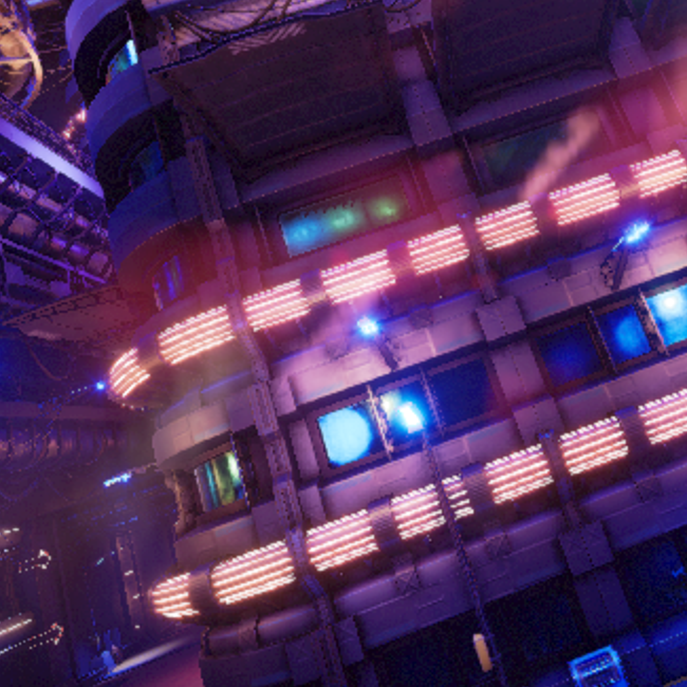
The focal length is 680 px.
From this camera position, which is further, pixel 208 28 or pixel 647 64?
pixel 208 28

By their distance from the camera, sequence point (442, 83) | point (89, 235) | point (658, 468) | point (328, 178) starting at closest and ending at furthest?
point (658, 468) < point (442, 83) < point (328, 178) < point (89, 235)

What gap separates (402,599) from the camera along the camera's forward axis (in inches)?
546

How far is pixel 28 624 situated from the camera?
4186 centimetres

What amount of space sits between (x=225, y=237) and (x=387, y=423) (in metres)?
5.37

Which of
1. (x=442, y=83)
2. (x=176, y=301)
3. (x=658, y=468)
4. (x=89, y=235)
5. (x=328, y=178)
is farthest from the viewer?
(x=89, y=235)

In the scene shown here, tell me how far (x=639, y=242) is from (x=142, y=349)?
1070 centimetres

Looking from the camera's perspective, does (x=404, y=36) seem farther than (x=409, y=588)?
Yes

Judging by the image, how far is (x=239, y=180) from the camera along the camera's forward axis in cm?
1560

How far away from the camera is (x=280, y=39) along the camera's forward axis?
1135 centimetres

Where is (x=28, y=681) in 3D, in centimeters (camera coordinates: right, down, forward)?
(-1566, 1693, 4213)

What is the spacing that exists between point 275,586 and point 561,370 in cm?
698

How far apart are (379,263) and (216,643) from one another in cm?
841

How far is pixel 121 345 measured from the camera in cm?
2729

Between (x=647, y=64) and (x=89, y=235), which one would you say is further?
(x=89, y=235)

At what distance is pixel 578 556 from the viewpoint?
1318 centimetres

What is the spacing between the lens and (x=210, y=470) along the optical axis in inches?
641

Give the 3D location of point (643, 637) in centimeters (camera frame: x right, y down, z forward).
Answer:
(581, 553, 1318)

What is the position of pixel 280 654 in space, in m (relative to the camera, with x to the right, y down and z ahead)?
(-0.99, 5.64, 14.19)

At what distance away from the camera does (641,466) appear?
13300 millimetres

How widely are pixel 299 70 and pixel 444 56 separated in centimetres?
309

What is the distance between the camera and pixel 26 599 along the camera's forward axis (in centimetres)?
4273

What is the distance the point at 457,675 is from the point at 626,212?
31.6 ft
